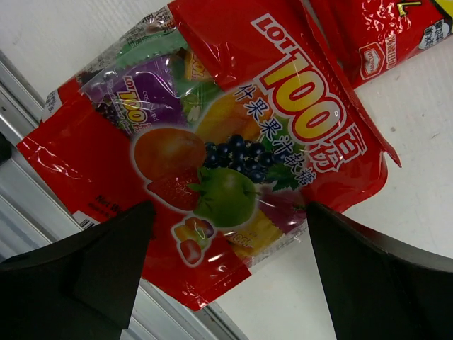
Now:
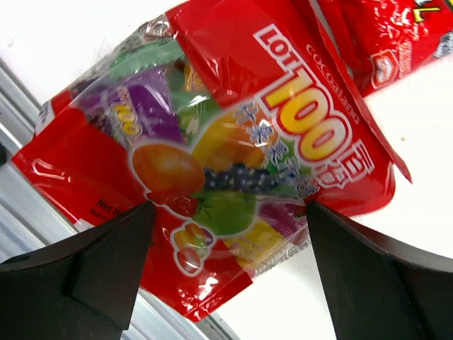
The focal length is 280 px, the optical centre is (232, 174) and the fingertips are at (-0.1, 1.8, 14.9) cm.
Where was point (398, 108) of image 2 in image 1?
[387, 99]
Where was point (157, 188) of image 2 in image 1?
[157, 174]
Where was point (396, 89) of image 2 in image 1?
[383, 81]
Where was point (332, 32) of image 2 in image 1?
[321, 25]
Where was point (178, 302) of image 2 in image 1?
[178, 292]
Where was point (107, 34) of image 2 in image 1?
[109, 25]
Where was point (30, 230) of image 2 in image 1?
[34, 223]
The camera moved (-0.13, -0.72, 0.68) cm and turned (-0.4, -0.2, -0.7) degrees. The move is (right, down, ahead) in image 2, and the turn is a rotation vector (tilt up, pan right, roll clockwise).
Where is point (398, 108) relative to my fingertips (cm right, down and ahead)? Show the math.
Same point in image 1: (387, 99)
Lens distortion: small
Corrected for the turn = (387, 99) rotated by (0.4, 0.2, 0.7) degrees = (389, 99)
Shift in x = 389 - 398 = -9 px, too small to triangulate
Depth by eye ≈ 16.7 cm
Right of the camera ≈ 10.1 cm
Down from the camera ≈ -4.0 cm
Offset = (right, down, depth) - fingertips = (10.1, -4.0, 16.7) - (-0.1, 1.8, 14.9) = (10.2, -5.8, 1.8) cm
Between the fingers? no
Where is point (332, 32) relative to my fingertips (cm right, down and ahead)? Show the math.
Same point in image 1: (321, 25)
Lens distortion: small
Corrected for the turn = (321, 25) rotated by (0.4, 0.2, 0.7) degrees = (324, 23)
Shift in y = 23 - 32 = -9 px, too small to triangulate
Depth by eye ≈ 14.6 cm
Right of the camera = (x - centre x) × depth / focal length = (332 - 232) × 14.6 / 280 = 5.2 cm
Down from the camera = (y - centre y) × depth / focal length = (32 - 174) × 14.6 / 280 = -7.4 cm
Offset = (right, down, depth) - fingertips = (5.2, -7.4, 14.6) - (-0.1, 1.8, 14.9) = (5.3, -9.2, -0.3) cm
Between the fingers? no
